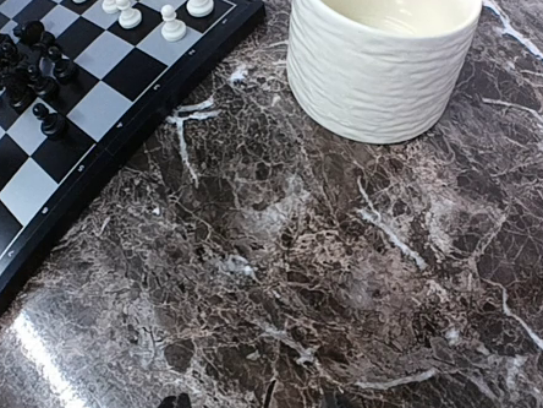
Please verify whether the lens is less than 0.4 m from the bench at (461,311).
yes
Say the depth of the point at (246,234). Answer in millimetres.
220
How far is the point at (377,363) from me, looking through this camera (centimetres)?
19.4
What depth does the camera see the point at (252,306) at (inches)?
8.1
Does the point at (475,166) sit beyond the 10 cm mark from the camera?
yes
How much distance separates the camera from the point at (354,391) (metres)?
0.190
